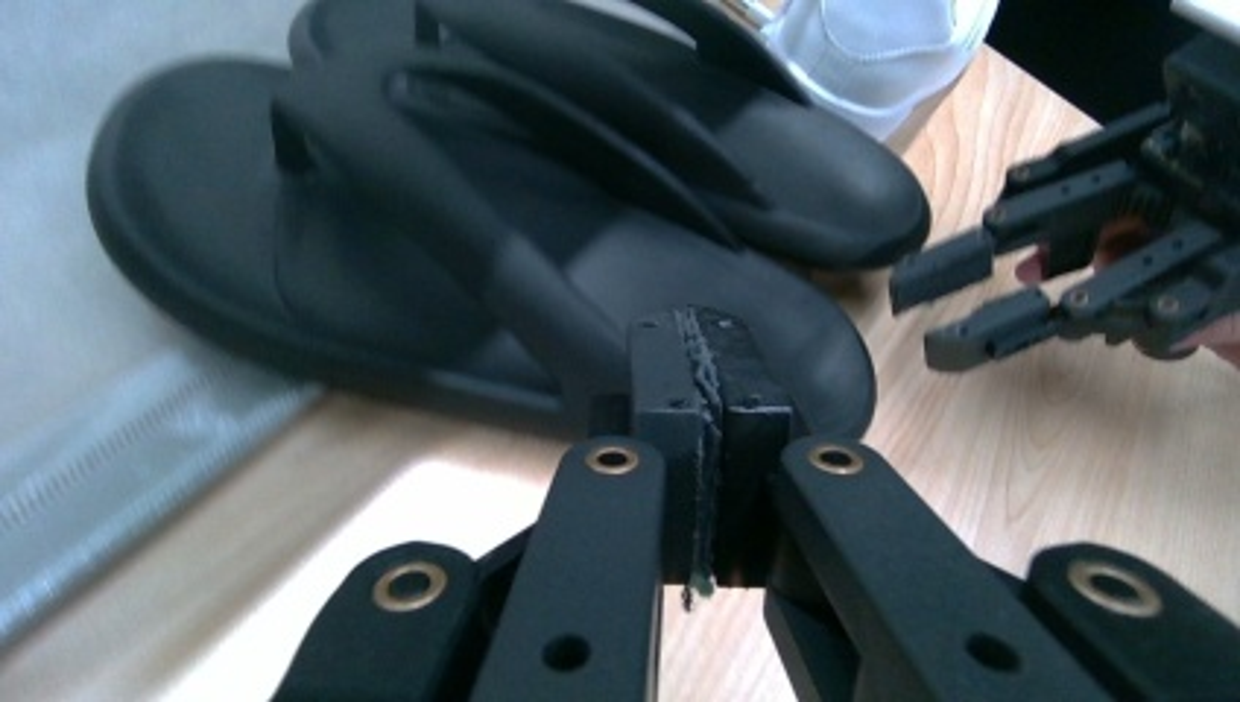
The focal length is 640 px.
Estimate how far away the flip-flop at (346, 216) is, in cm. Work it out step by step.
Physical size: about 24.7 cm
Edge pixels: (88, 181), (798, 279)
Apparent size = sqrt((798 - 88)^2 + (279 - 181)^2) = 717 px
Distance from the camera = focal length * physical size / apparent size = 640 * 24.7 / 717 = 22.0 cm
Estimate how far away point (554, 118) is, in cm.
23.9
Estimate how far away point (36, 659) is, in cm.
16.6
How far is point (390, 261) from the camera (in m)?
0.206
